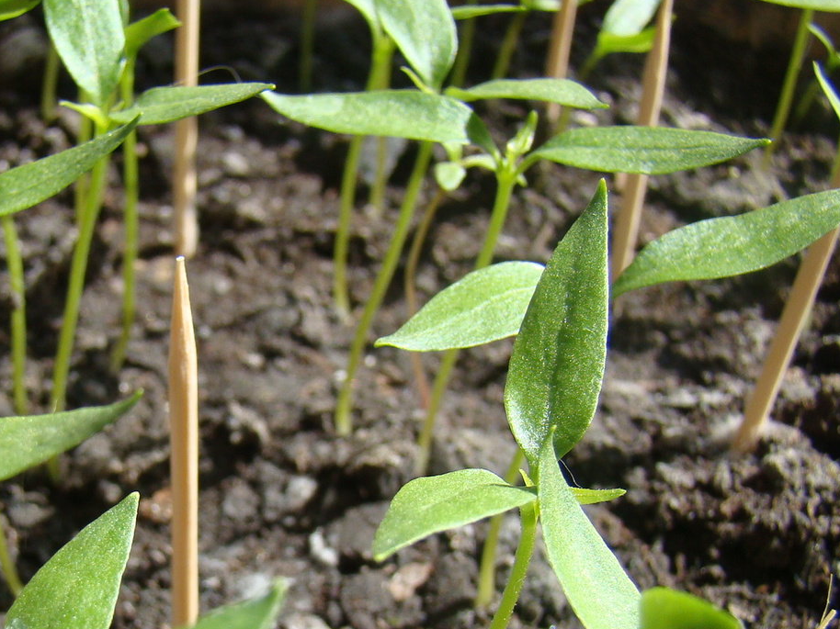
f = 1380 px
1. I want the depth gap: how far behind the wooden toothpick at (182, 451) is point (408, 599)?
Point (408, 599) is 4.1 centimetres farther back.
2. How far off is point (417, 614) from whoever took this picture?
19.0 centimetres, roughly.
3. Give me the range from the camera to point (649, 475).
20.6 centimetres.
